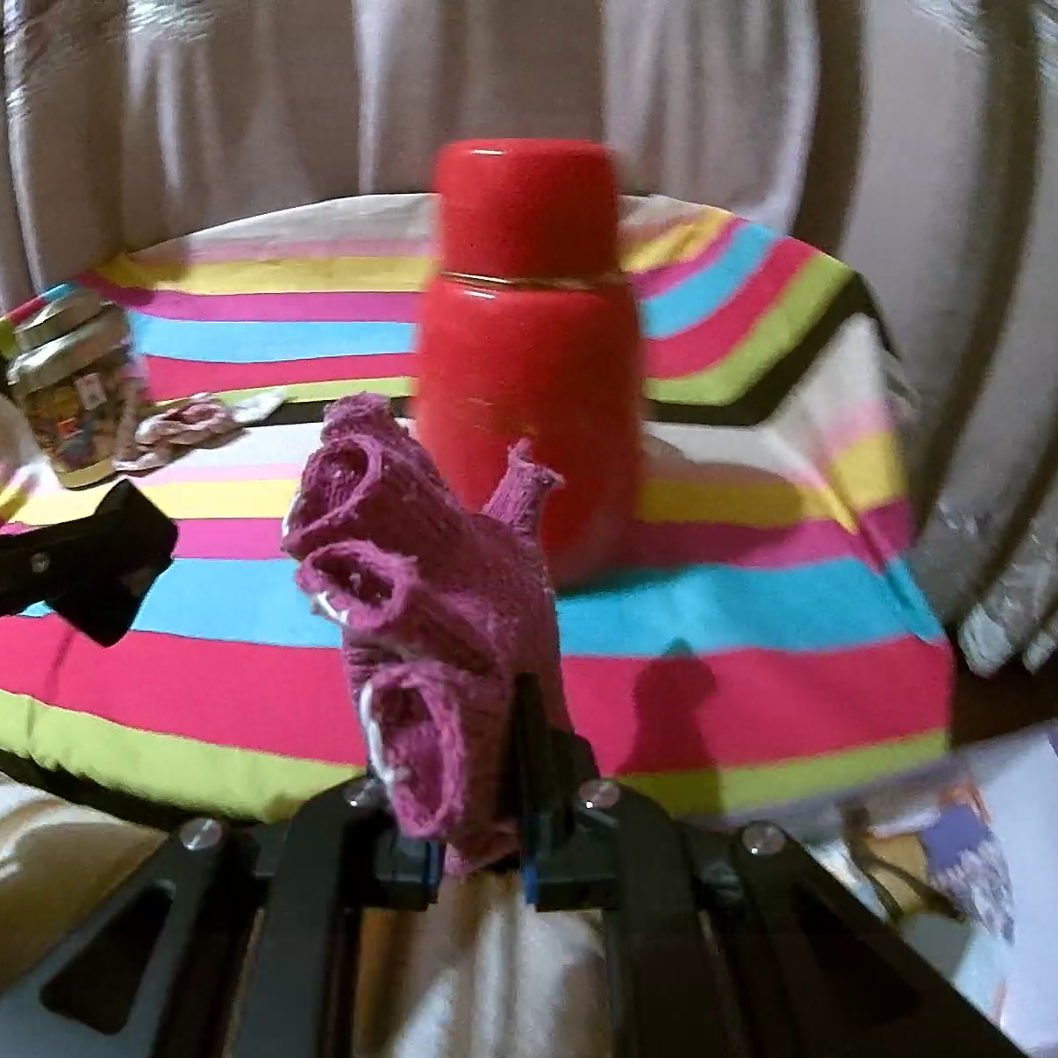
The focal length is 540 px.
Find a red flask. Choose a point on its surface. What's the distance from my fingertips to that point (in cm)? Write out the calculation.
Where the fingertips would meet: pixel (490, 694), depth: about 12.9 cm
Red flask: pixel (532, 351), depth: about 21.1 cm
Ahead = object depth - fingertip depth = 21.1 - 12.9 = 8.2 cm
Right of the fingertips: about 1.8 cm
Down from the fingertips: about -11.6 cm
Straight-line distance = sqrt(ahead^2 + right^2 + down^2) = sqrt(8.2^2 + 1.8^2 + (-11.6)^2) = 14.3 cm
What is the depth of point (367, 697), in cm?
8.1
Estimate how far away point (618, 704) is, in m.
0.246
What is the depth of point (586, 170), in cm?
17.5
